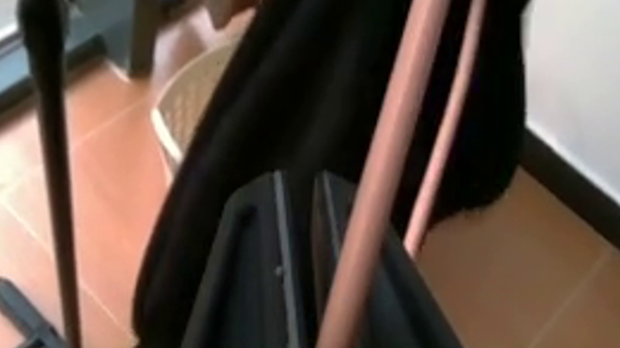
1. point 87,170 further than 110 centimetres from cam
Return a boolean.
true
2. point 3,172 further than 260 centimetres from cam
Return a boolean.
false
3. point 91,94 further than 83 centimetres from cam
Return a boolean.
true
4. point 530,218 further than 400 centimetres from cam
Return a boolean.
false
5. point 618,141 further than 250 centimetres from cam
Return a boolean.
false
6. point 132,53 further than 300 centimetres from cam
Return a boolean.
false
